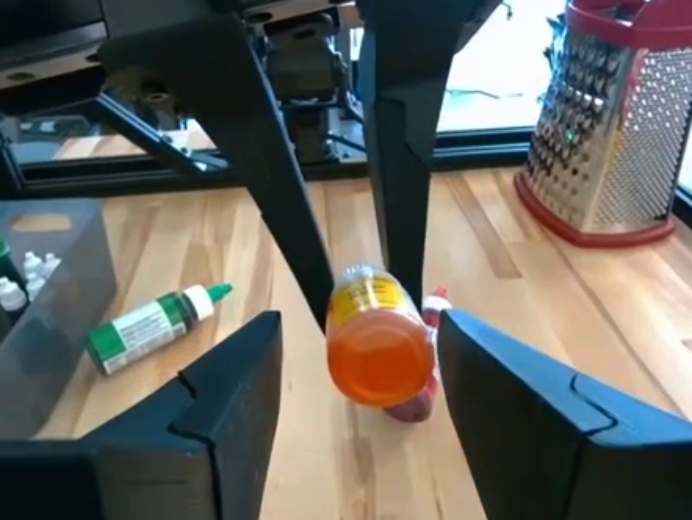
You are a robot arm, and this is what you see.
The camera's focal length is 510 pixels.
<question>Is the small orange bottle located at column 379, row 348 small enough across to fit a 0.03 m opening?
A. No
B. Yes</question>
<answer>B. Yes</answer>
